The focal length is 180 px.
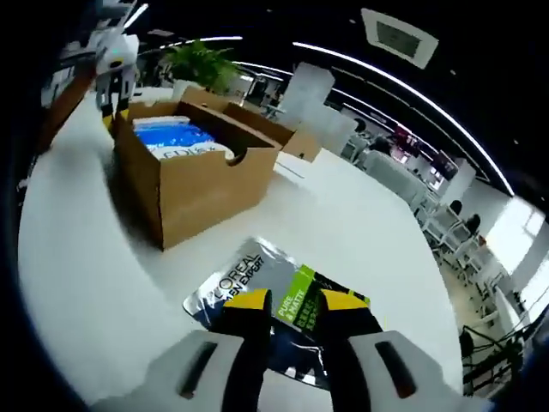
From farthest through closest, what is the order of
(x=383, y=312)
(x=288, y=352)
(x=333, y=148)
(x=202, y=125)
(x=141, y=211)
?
(x=333, y=148) > (x=202, y=125) > (x=383, y=312) > (x=141, y=211) > (x=288, y=352)

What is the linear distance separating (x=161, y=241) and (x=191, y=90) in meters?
0.370

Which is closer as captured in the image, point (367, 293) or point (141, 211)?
point (141, 211)

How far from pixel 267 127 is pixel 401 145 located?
312.1 cm

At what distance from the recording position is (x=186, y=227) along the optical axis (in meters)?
0.156

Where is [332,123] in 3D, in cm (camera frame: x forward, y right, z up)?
(100.2, 29.2, 53.9)

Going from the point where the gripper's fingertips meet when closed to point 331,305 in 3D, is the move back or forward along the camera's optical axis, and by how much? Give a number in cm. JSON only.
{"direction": "back", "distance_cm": 4.2}

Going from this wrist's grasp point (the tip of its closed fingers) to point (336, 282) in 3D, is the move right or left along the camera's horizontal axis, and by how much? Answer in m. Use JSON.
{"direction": "right", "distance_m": 0.051}

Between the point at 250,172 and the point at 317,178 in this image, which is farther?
the point at 317,178

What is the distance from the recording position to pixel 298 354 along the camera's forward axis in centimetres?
11.3

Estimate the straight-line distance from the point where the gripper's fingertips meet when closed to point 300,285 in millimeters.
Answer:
53

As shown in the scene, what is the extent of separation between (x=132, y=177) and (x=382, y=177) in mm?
1102

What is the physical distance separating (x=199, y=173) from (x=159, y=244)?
3.30 inches

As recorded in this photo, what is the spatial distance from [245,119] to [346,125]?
0.787 m

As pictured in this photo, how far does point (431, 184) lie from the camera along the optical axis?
8.148 feet

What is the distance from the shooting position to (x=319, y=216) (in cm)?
31.2

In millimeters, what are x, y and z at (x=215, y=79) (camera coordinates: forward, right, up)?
(594, -304, 572)

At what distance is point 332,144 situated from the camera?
1.020 m

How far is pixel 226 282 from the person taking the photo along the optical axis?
0.149 meters

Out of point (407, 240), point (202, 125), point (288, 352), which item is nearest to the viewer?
point (288, 352)

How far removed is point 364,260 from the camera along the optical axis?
10.04 inches

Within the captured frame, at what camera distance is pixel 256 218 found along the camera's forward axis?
0.798 feet

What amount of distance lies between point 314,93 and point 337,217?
4.804m

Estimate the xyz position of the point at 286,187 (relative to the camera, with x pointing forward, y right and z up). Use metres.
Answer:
(0.356, 0.003, 0.045)

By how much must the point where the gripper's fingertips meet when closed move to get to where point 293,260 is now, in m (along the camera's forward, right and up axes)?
(0.075, -0.001, -0.003)

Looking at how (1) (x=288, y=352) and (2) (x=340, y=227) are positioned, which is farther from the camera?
(2) (x=340, y=227)

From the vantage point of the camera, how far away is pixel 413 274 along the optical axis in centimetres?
27.4
